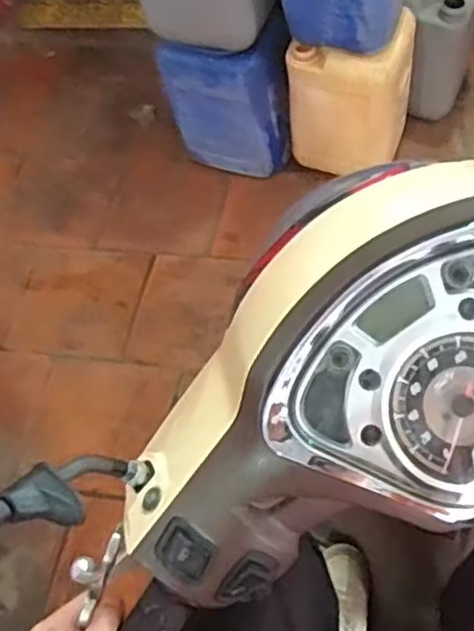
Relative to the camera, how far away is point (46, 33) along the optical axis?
2155mm

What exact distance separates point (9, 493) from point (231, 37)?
1311mm

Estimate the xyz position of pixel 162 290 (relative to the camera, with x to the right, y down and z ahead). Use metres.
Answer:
(-0.182, -0.063, 1.775)

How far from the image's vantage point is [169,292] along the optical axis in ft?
5.810

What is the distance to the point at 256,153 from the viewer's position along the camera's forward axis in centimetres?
174.3

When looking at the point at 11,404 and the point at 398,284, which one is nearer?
the point at 398,284

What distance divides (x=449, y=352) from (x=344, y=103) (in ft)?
4.238

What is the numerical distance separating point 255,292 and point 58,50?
74.90 inches

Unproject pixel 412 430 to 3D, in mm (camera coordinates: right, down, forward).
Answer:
(105, 68, 416)

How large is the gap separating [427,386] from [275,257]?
123mm

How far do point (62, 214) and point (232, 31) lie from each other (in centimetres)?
66.0

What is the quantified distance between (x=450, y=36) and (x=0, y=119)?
1.250m

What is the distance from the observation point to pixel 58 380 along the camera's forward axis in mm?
1701

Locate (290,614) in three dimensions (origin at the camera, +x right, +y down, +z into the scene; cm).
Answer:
(4.0, 21.6, 52.4)

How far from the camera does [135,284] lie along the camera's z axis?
176.6cm

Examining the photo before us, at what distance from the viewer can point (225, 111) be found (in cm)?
166.2

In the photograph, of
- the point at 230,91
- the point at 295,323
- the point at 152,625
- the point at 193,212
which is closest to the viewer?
the point at 295,323

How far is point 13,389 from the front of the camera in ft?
5.507

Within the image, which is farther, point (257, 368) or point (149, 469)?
point (149, 469)

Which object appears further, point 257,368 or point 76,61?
point 76,61

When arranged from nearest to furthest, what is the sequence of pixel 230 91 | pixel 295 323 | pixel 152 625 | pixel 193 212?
pixel 295 323, pixel 152 625, pixel 230 91, pixel 193 212

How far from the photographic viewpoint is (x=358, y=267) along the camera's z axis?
1.276 ft

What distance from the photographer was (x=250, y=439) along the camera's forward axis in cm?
42.2
